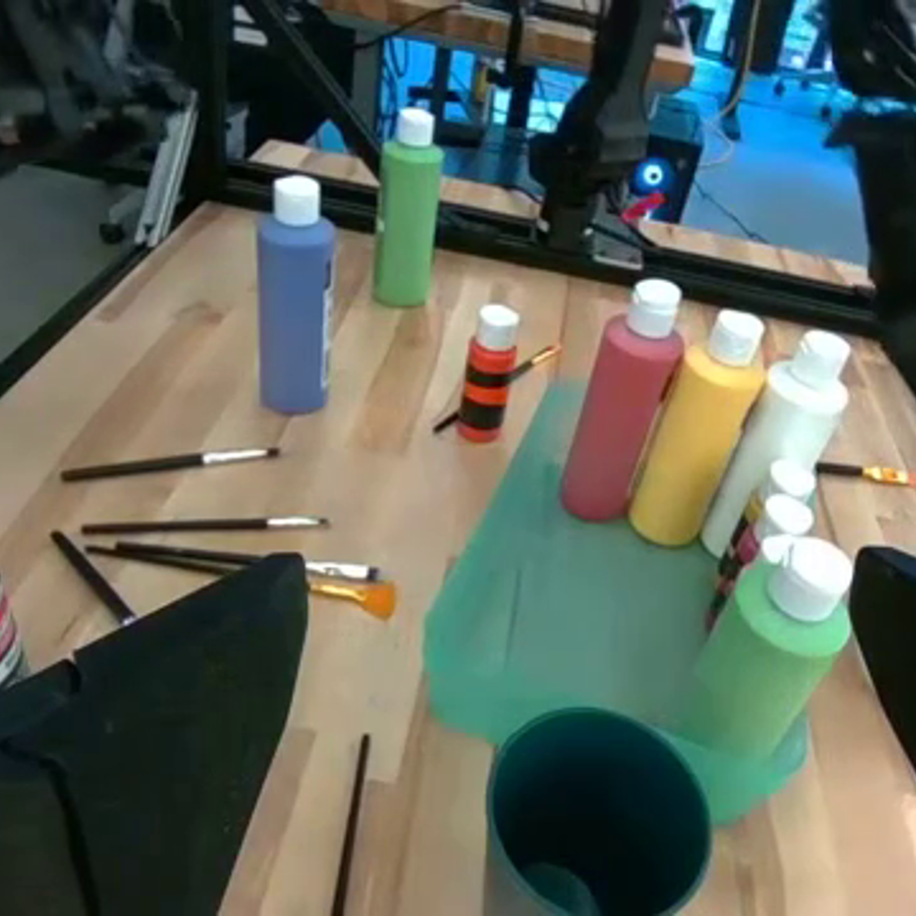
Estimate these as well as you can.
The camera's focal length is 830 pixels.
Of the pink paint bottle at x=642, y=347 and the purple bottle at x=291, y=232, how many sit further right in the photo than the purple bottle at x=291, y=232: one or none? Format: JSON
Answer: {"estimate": "one"}
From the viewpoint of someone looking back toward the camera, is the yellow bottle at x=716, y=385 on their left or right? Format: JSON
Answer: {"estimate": "left"}
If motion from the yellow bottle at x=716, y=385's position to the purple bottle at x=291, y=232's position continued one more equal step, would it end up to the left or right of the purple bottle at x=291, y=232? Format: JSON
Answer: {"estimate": "left"}
